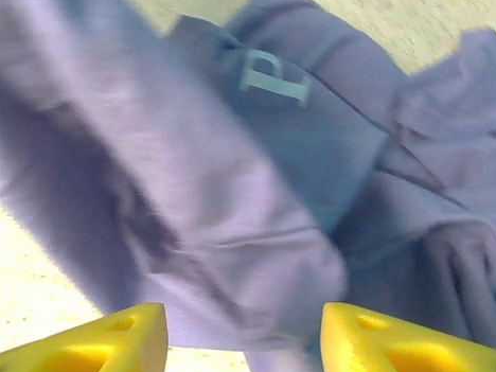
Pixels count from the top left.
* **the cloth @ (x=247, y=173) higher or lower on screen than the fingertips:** Higher
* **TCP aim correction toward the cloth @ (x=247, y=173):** Right: 1 millimetre and up: 16 millimetres
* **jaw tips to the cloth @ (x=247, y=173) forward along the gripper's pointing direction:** 44 millimetres
